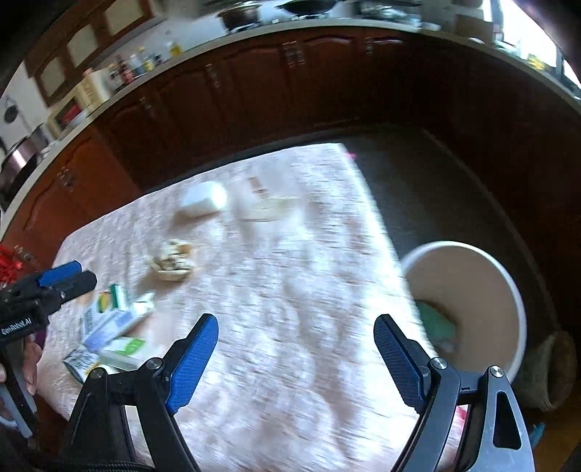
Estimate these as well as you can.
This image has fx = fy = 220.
Of the round white bin located at x=468, y=260 and the spot at x=315, y=96, the one farther from the camera is the spot at x=315, y=96.
The small white box located at x=203, y=199 lies at a distance from the round white bin located at x=468, y=260 of about 42.4 cm.
The depth of the spot at x=211, y=187 is 27.9 cm.
Comparing the spot at x=344, y=366 with the small white box located at x=203, y=199, the object at greater depth is the small white box located at x=203, y=199.
The camera is separated from the spot at x=147, y=190 by 125.1 cm.
